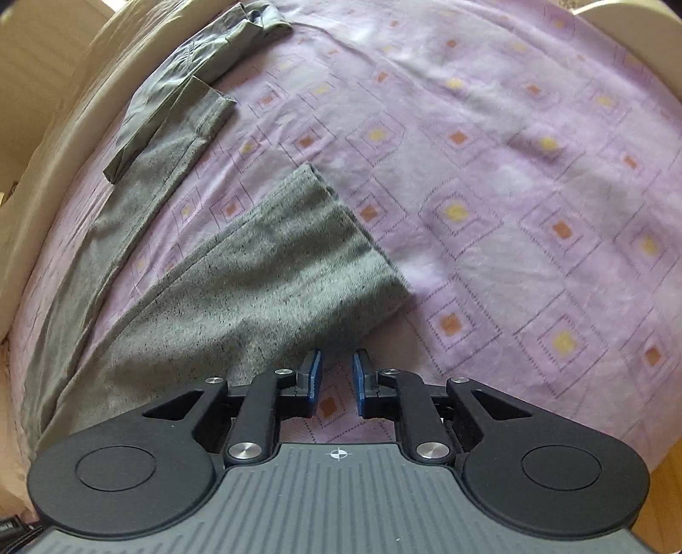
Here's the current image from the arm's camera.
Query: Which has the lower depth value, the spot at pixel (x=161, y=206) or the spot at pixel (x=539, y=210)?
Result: the spot at pixel (x=539, y=210)
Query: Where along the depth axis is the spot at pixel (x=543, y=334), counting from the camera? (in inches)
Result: 5.1 in
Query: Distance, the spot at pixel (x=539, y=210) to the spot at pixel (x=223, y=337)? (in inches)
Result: 8.3 in
